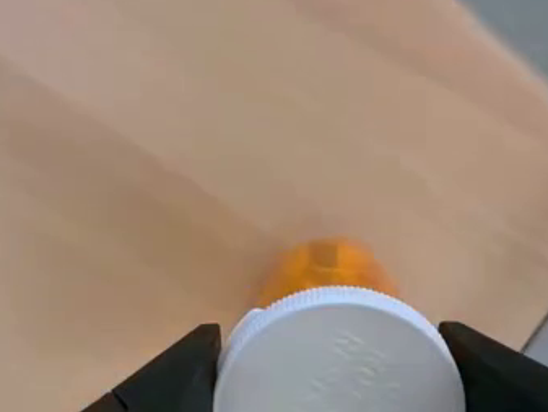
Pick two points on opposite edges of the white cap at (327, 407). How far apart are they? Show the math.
Physical size ≈ 4.2 cm
Edge pixels: (213, 407), (464, 407)
Size in the image = 464 − 213 = 251 px
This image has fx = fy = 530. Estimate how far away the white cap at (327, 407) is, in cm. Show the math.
Distance from the camera = focal length × physical size ÷ size in the image = 530 × 4.2 ÷ 251 = 8.9 cm
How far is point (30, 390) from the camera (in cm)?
15.5
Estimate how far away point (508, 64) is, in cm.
15.9
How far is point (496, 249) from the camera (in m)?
0.167
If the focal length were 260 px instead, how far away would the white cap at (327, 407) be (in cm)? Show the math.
Distance from the camera = focal length × physical size ÷ size in the image = 260 × 4.2 ÷ 251 = 4.4 cm
